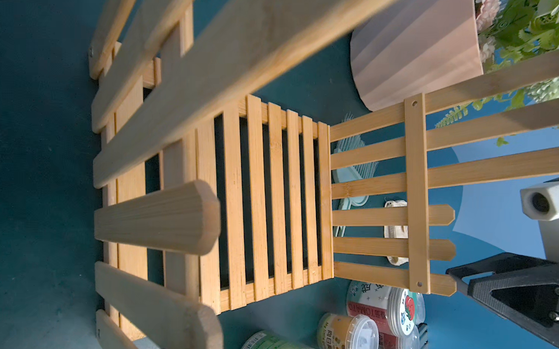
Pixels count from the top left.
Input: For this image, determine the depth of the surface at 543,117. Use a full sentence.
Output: The estimated depth of the surface at 543,117 from the camera is 22.6 centimetres.
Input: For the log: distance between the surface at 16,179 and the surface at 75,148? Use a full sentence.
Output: The direct distance between the surface at 16,179 and the surface at 75,148 works out to 3.8 centimetres.
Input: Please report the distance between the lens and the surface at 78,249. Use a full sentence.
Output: From where the picture was taken, the surface at 78,249 is about 17.5 centimetres away.
